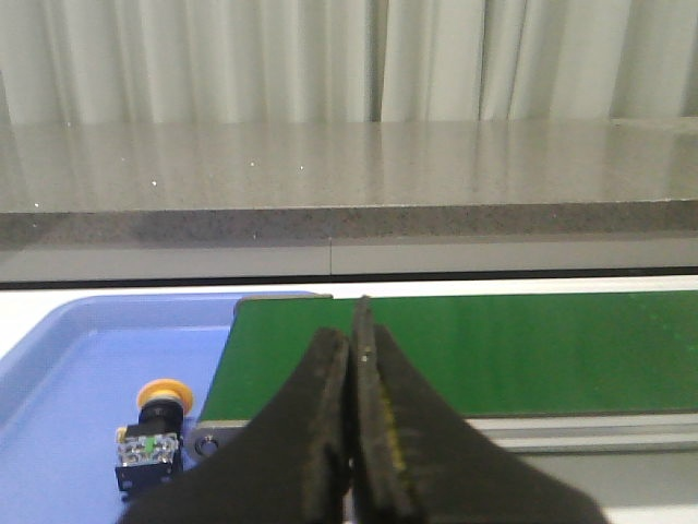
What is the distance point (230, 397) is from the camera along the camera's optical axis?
1.043 feet

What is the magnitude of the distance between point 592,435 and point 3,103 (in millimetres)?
1086

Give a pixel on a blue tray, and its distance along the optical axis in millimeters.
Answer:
(64,371), 445 millimeters

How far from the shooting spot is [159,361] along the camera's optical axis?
1.504 feet

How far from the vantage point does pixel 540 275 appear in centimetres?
61.8

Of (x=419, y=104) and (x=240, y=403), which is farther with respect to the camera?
(x=419, y=104)

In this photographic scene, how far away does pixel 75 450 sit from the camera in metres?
0.366

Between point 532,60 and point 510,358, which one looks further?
point 532,60

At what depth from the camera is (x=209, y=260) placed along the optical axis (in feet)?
1.916

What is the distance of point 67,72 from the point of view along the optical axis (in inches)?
38.81

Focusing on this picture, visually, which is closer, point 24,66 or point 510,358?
point 510,358

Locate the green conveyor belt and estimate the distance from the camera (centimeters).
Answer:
(491, 348), 36.6 centimeters

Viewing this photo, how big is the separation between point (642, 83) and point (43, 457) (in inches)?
43.35

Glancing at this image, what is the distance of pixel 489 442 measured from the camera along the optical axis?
0.069 m

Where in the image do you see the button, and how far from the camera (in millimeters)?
[152,436], 338 millimeters

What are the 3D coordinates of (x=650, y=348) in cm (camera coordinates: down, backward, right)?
(7.3, -36.7, 20.3)

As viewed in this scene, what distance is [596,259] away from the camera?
608 mm

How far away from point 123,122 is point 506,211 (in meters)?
0.757

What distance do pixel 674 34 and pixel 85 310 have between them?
1.071 metres

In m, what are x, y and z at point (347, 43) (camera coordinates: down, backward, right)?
(-0.362, -0.993, -0.004)
